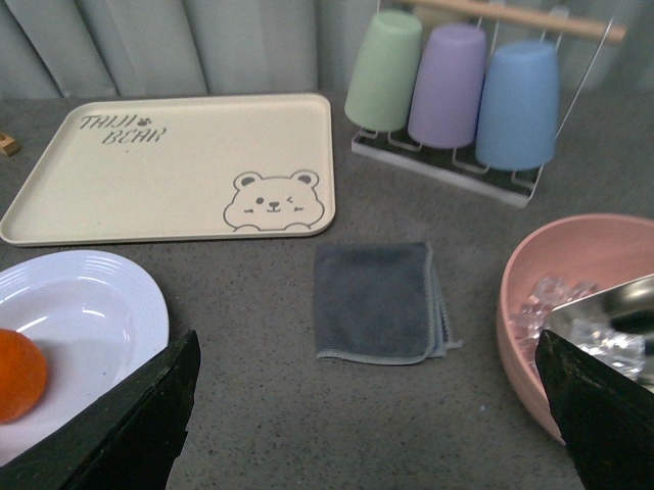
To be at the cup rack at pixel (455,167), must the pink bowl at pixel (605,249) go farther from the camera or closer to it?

Farther.

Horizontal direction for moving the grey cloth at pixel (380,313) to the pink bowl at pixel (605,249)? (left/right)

Right.

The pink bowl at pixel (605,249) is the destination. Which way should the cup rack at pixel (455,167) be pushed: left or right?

Right.

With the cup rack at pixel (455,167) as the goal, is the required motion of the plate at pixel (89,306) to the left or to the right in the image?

Right.

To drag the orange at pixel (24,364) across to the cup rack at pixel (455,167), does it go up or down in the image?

Up.

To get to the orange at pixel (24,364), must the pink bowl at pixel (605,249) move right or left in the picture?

Left.

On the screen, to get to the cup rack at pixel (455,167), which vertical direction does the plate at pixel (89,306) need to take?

Up.

